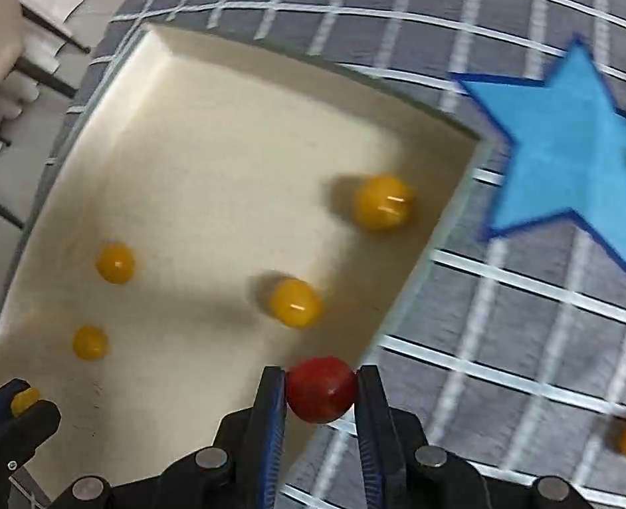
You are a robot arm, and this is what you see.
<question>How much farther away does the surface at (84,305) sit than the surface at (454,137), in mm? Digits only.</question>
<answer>67</answer>
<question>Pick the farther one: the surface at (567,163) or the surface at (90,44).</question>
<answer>surface at (90,44)</answer>
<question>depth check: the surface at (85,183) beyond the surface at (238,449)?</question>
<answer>Yes.</answer>
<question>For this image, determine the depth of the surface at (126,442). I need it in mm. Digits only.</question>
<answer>204</answer>
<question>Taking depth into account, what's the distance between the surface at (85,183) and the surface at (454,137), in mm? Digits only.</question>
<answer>223</answer>
